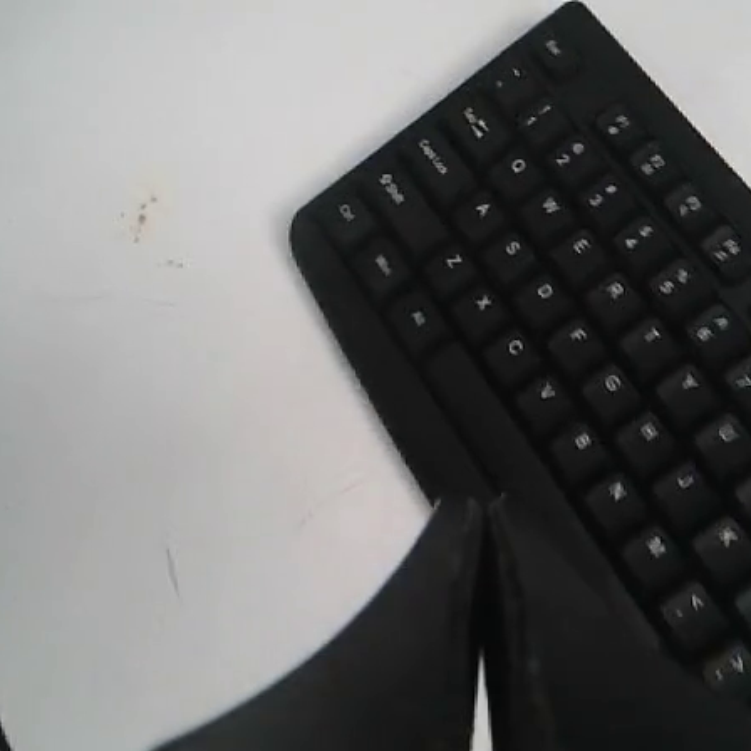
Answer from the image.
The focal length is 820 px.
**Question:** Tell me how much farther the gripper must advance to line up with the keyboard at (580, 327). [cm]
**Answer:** 15.3 cm.

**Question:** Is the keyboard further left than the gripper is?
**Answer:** No.

